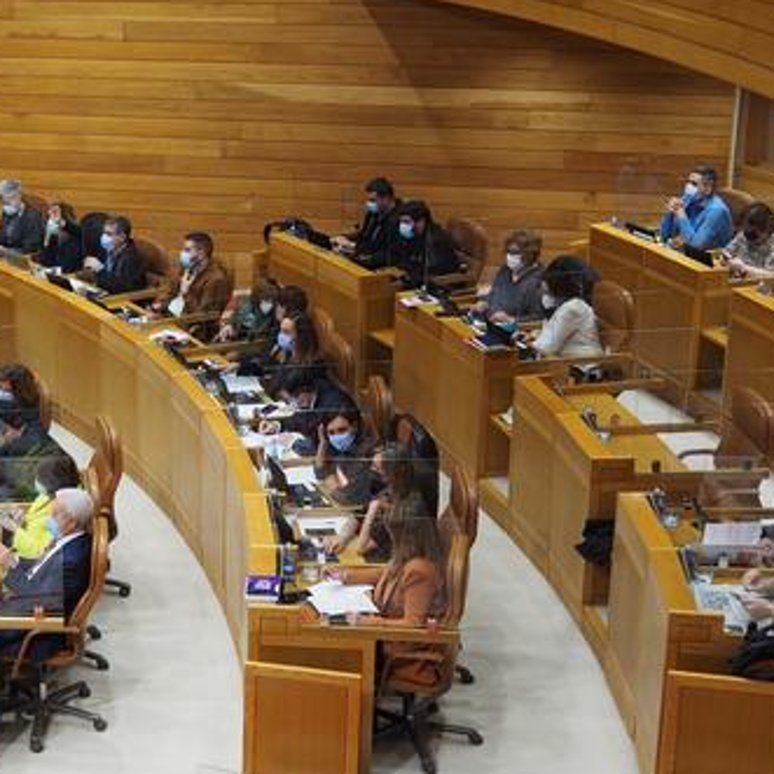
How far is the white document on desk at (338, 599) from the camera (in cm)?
758.6
